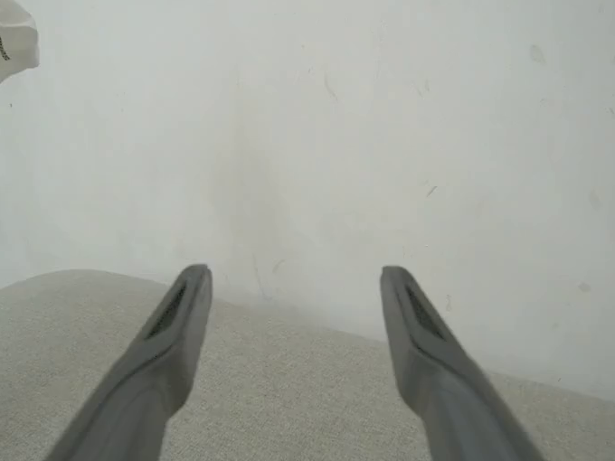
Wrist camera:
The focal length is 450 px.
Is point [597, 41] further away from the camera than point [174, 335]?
Yes.

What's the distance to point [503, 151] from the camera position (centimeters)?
The depth is 42.0 centimeters.

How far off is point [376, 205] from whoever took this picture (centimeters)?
50.6 centimeters from the camera.

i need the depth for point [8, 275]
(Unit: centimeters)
106.4 centimeters or so.

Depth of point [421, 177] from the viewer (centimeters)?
Point [421, 177] sits about 46.8 centimeters away.

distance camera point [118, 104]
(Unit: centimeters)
Approximately 65.8 centimeters.

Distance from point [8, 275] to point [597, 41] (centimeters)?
I'd say 122.3 centimeters.

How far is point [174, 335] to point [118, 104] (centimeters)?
66.1 centimeters or so.

